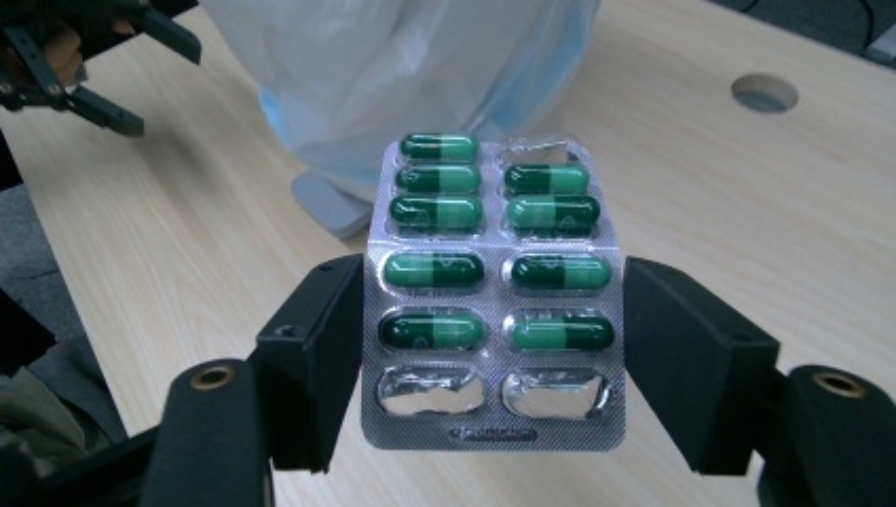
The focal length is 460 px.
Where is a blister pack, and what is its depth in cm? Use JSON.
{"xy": [495, 364], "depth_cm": 8.3}
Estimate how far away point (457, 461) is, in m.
0.25
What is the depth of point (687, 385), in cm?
7.1
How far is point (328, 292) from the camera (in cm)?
7.8
